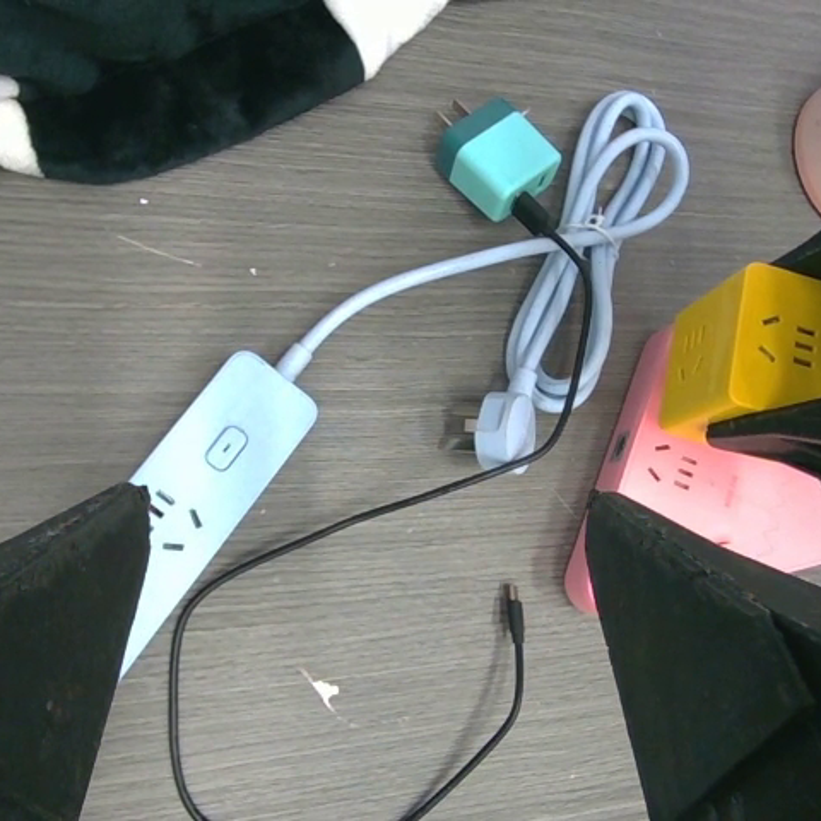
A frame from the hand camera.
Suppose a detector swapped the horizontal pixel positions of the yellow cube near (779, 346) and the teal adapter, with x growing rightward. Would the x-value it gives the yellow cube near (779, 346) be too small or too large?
Too small
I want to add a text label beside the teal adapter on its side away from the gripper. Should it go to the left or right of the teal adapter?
Right
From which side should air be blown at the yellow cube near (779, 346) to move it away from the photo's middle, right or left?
Left
